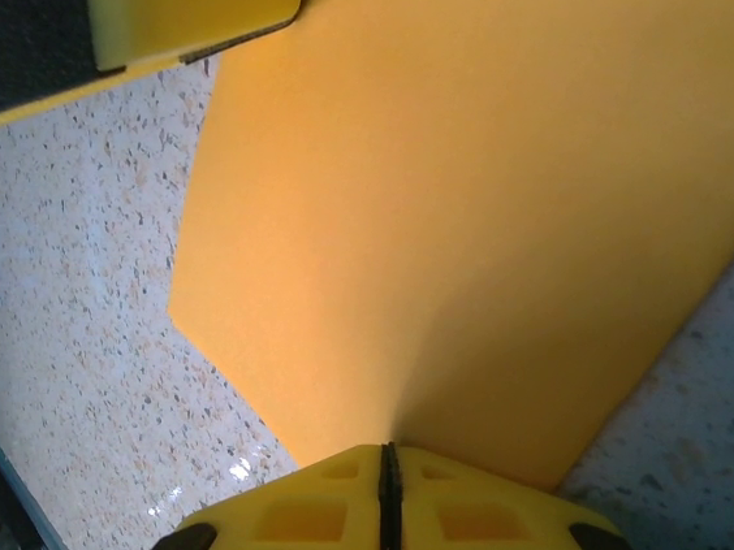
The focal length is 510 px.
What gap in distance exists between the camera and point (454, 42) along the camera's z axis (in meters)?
0.071

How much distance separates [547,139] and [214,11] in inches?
1.90

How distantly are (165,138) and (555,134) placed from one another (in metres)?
0.099

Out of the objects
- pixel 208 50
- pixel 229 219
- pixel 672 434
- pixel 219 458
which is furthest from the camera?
pixel 219 458

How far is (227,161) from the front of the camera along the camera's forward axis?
112mm

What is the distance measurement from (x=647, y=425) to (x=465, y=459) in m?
0.030

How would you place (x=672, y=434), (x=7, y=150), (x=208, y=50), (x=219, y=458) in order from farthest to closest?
(x=7, y=150)
(x=219, y=458)
(x=208, y=50)
(x=672, y=434)

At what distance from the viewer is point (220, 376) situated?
13.0 cm

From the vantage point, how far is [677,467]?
0.061m

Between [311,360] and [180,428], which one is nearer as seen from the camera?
[311,360]

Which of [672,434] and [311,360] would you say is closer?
[672,434]

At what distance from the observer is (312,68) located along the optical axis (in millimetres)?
90

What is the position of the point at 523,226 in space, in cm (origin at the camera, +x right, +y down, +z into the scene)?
(2.1, -0.7, 6.9)

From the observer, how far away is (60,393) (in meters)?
0.225

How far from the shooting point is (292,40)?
0.092 metres

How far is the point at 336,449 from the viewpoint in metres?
0.104

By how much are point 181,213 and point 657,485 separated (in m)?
0.115

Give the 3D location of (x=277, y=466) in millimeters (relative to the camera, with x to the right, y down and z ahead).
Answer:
(-21, 45, 121)

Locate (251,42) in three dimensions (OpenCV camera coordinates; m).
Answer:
(-0.022, -0.045, 0.100)

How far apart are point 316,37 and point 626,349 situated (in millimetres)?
70

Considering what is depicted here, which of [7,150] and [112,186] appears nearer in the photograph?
[112,186]

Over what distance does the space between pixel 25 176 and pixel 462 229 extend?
0.200 meters

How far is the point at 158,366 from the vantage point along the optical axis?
6.06 inches
